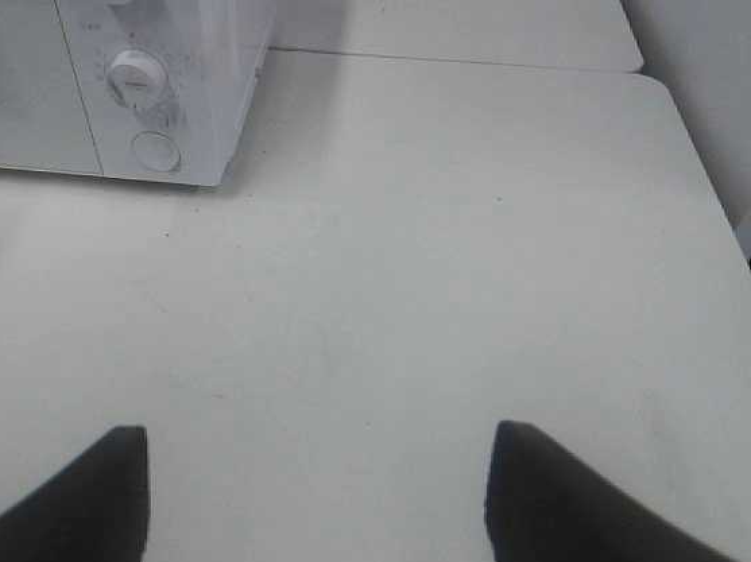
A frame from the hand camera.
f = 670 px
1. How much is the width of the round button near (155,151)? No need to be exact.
4 centimeters.
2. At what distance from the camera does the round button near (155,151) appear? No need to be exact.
51 centimeters.
